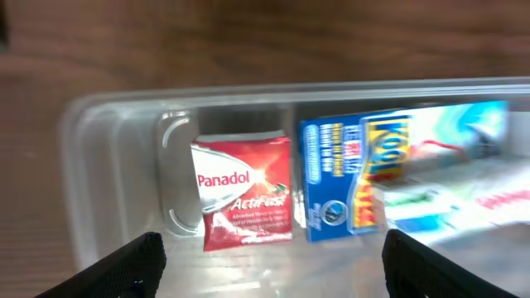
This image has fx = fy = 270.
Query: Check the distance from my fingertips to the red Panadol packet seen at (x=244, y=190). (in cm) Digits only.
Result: 10.2
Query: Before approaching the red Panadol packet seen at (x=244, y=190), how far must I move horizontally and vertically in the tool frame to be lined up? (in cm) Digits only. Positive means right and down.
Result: (-1.6, 4.1)
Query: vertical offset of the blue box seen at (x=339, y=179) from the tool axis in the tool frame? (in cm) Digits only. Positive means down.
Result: 4.2
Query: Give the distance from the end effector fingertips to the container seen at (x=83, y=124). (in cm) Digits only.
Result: 19.6
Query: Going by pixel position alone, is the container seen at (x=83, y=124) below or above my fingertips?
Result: above
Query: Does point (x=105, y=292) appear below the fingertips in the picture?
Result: yep
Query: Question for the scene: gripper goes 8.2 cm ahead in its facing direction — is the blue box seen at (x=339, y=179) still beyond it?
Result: yep
